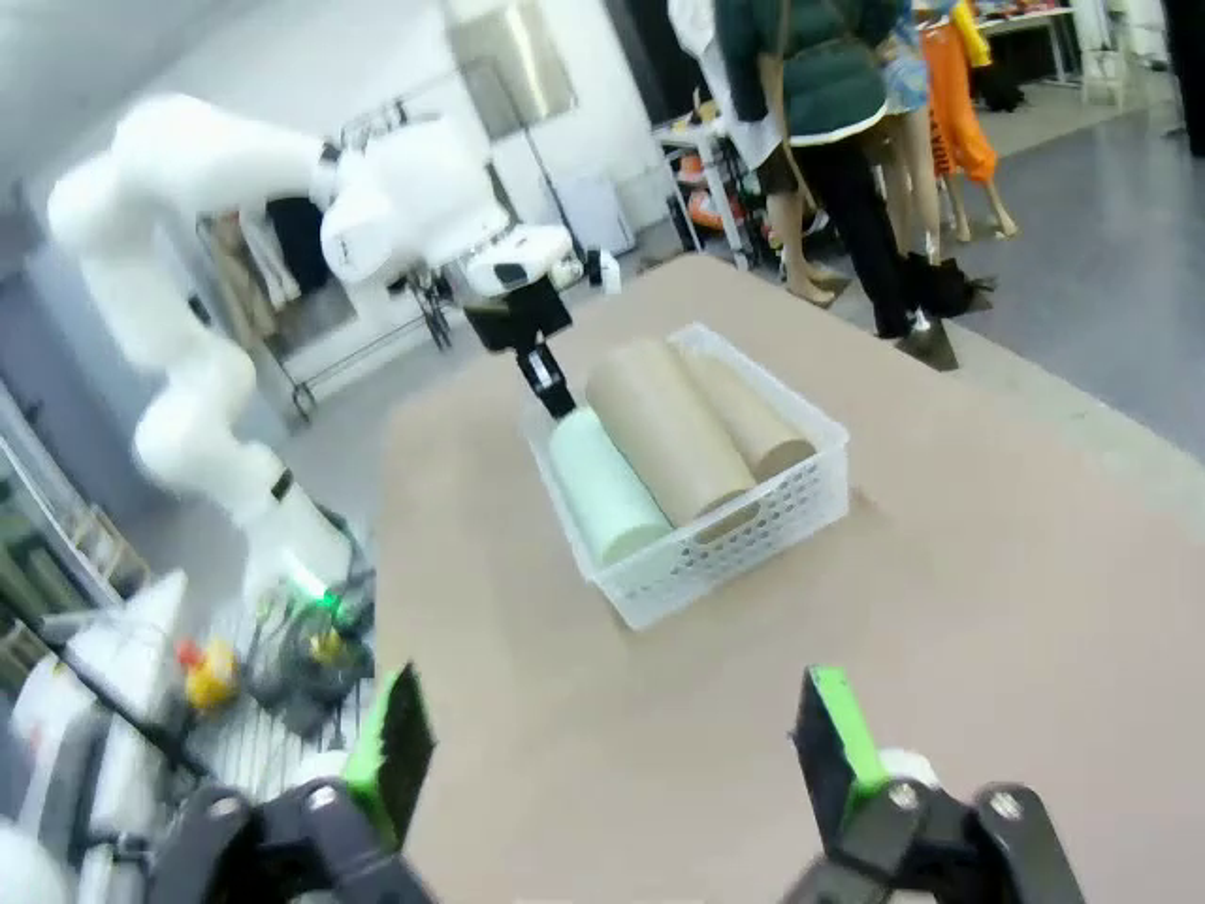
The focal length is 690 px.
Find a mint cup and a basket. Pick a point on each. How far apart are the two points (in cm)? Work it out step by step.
Mint cup: pixel (607, 484), depth ~ 52.1 cm
Basket: pixel (725, 558), depth ~ 48.7 cm
Difference across the image ~ 10.0 cm
Depth difference = 52.1 - 48.7 = 3.4 cm
Straight-line distance = sqrt(difference across the image**2 + depth difference**2) = sqrt(10.0**2 + 3.4**2) = 10.6 cm
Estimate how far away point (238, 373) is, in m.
0.867
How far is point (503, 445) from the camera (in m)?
0.814
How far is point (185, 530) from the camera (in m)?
3.475
